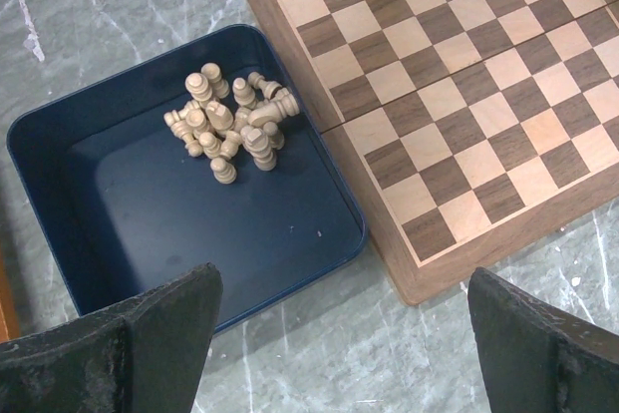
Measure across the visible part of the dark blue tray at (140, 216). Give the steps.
Physical span ≈ 19.2 cm
Edge pixels: (135, 67), (243, 317)
Apparent span = √((243 - 135)² + (317 - 67)²) = 272 px
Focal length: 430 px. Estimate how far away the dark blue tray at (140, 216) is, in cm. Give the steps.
Distance = focal length · physical span / apparent span = 430 · 19.2 / 272 = 30.4 cm
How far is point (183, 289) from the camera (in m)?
0.119
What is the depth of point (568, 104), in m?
0.343
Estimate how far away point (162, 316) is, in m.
0.106
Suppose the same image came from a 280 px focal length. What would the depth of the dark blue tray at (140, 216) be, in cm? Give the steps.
Distance = focal length · physical span / apparent span = 280 · 19.2 / 272 = 19.8 cm
